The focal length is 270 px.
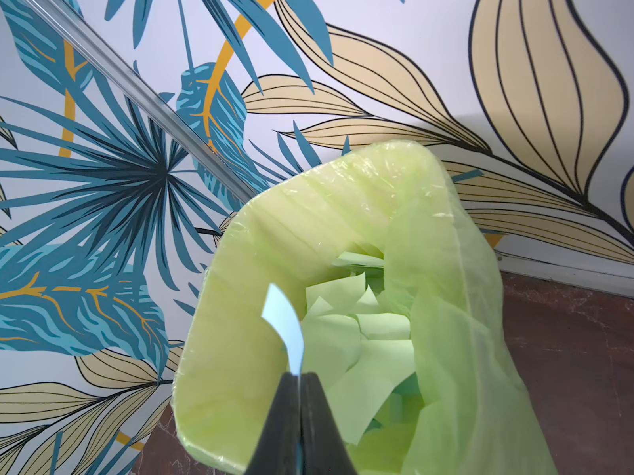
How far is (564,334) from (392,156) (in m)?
0.280

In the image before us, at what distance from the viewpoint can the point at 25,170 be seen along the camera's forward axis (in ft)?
1.280

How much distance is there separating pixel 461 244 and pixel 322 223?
0.169m

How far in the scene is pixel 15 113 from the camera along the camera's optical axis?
37.3cm

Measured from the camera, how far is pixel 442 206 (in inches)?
6.07

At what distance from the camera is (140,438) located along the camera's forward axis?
0.594 meters

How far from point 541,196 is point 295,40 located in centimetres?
29.0

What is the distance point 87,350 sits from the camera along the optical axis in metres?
0.491

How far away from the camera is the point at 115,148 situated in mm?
474

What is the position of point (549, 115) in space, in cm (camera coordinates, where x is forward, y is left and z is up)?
(22.4, -18.3, 9.0)

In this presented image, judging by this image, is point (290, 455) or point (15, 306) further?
point (15, 306)

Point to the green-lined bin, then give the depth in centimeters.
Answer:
(232, 328), 24.7 centimeters

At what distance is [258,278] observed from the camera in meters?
0.287

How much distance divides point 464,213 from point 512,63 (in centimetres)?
13.5

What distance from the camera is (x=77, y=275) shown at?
0.461 m

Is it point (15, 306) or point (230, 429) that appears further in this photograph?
point (15, 306)

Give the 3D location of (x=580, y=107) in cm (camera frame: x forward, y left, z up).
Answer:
(21.1, -19.3, 8.9)

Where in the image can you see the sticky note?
[285,325]

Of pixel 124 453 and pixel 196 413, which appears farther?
pixel 124 453
